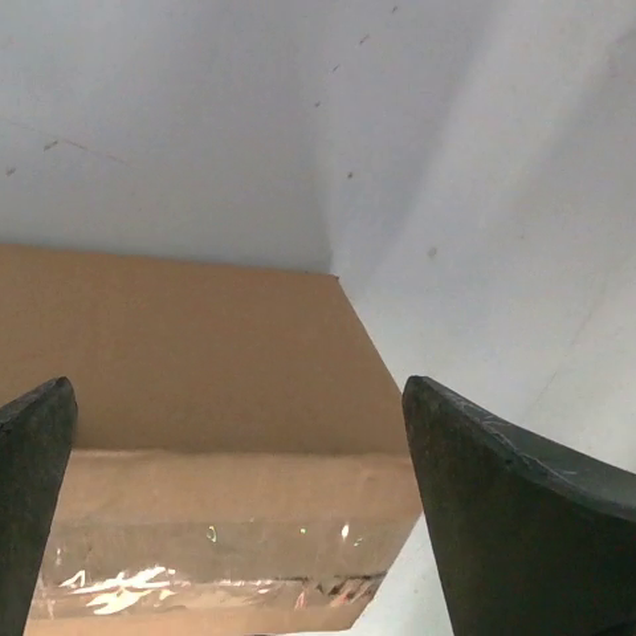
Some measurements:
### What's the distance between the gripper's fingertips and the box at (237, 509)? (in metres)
0.04 m

